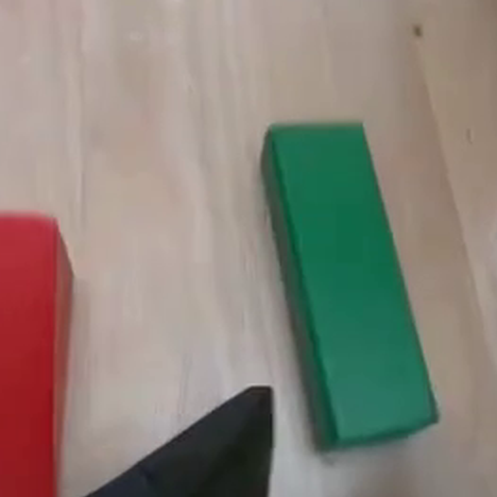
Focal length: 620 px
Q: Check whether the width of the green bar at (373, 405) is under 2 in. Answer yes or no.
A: yes
